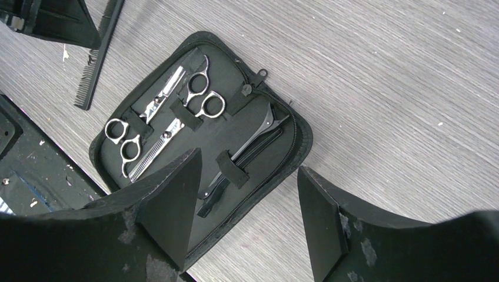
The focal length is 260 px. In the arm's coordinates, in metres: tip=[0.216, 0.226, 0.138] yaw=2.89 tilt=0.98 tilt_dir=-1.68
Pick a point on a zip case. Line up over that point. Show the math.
Zip case: at (250, 161)
Where the gripper would land: (268, 167)
Gap right in the picture ≈ -0.019 m
Gap up in the picture ≈ 0.006 m
Picture right, in the arm's axes = (cos(yaw), sin(yaw)) = (cos(2.89), sin(2.89)) = (-0.969, 0.249)
Picture up, in the arm's axes = (-sin(yaw), cos(yaw)) = (-0.249, -0.969)
Move = gap right × picture right + gap up × picture up = -0.019 × (-0.969, 0.249) + 0.006 × (-0.249, -0.969) = (0.017, -0.011) m
Target = tip + move = (0.216, 0.226) + (0.017, -0.011) = (0.233, 0.215) m
Distance to move = √(0.017² + (-0.011)²) = 0.02025 m
Lined up to begin with (within 0.02 m)? 0.02025 ≥ 0.02, so no
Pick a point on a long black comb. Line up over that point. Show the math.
Long black comb: at (92, 69)
Where the gripper would land: (268, 167)
Gap right in the picture ≈ -0.230 m
Gap up in the picture ≈ 0.124 m
Picture right, in the arm's axes = (cos(yaw), sin(yaw)) = (cos(2.89), sin(2.89)) = (-0.969, 0.249)
Picture up, in the arm's axes = (-sin(yaw), cos(yaw)) = (-0.249, -0.969)
Move = gap right × picture right + gap up × picture up = -0.230 × (-0.969, 0.249) + 0.124 × (-0.249, -0.969) = (0.192, -0.177) m
Target = tip + move = (0.216, 0.226) + (0.192, -0.177) = (0.408, 0.049) m
Distance to move = √(0.192² + (-0.177)²) = 0.261 m
Lined up to begin with (within 0.02 m)? 0.261 ≥ 0.02, so no
